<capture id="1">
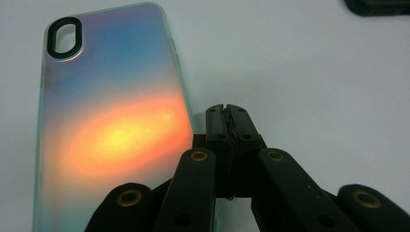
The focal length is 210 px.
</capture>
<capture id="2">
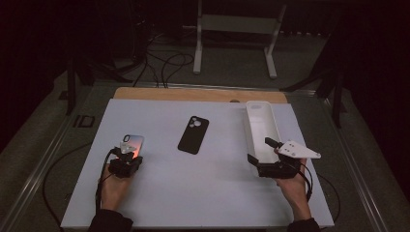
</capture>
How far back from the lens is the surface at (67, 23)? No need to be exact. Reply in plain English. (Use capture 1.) The camera is separated from the surface at (67, 23) by 5 in.
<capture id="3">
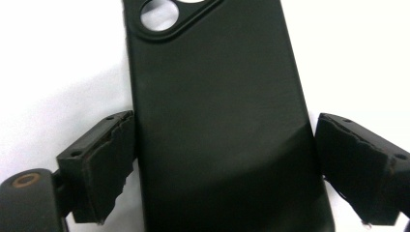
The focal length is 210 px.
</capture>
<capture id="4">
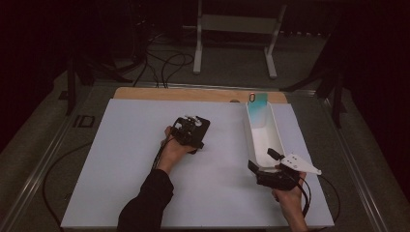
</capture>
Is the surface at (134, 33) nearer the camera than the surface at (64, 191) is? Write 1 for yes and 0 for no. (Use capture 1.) 0
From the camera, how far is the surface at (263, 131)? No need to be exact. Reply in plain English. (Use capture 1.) The range from the camera to the surface at (263, 131) is 4 in.
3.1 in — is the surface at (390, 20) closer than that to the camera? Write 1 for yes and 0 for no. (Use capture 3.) 0
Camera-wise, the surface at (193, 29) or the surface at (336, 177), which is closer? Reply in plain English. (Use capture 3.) Looking at the surface at (193, 29) and the surface at (336, 177), what sits nearer the lens is the surface at (336, 177).
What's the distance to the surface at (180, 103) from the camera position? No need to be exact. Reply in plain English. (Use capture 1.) The estimated depth of the surface at (180, 103) from the camera is 5 in.
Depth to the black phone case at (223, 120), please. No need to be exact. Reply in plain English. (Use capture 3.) The depth of the black phone case at (223, 120) is 4 in.
